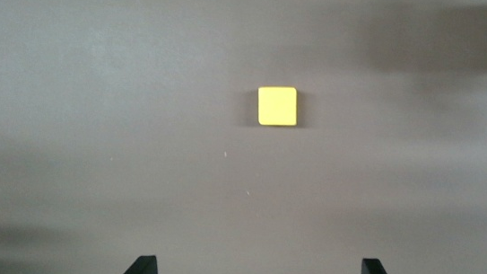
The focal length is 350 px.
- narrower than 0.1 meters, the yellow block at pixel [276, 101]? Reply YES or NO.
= YES
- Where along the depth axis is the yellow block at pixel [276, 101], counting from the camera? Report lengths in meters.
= 0.465
